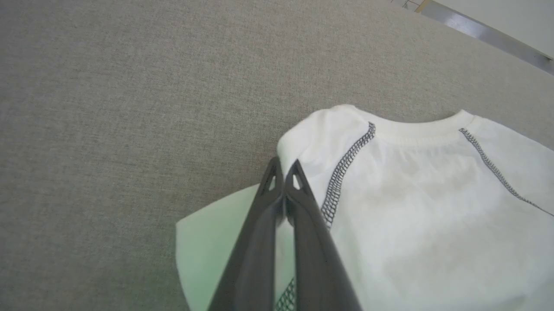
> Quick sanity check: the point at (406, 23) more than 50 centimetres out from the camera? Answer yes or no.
no
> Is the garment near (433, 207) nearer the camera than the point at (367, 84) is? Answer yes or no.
yes
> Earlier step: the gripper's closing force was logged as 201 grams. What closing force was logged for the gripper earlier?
201 grams
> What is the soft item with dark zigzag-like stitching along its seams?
It looks like a shirt with contrasting dark seams at the shoulders.
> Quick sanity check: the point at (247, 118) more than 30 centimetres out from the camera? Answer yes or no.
no
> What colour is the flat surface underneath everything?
Greyish brown
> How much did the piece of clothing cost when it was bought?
I can't tell its price from this photo.
